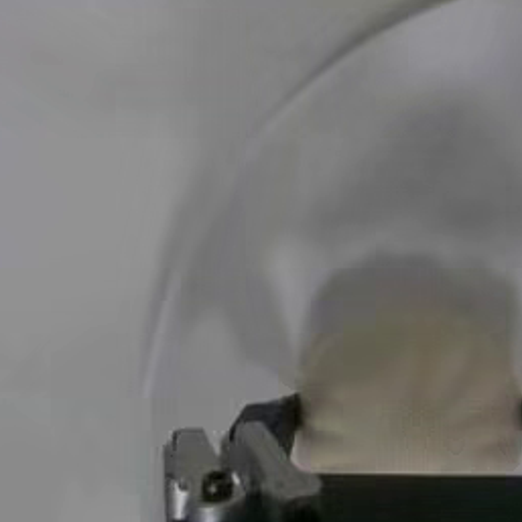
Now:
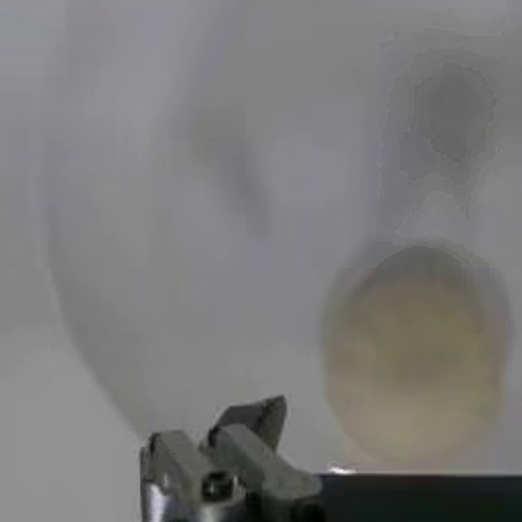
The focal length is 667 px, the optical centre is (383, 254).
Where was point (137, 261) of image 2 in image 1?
out of view
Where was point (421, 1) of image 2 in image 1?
out of view
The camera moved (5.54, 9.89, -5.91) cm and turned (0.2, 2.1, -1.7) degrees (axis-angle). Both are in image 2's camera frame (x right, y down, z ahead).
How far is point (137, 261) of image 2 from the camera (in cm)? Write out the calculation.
Match in image 1: out of view, so can't triangulate
Estimated depth ≈ 30.2 cm
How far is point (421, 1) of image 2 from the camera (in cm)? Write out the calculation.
Match in image 1: out of view, so can't triangulate
Estimated depth ≈ 30.9 cm
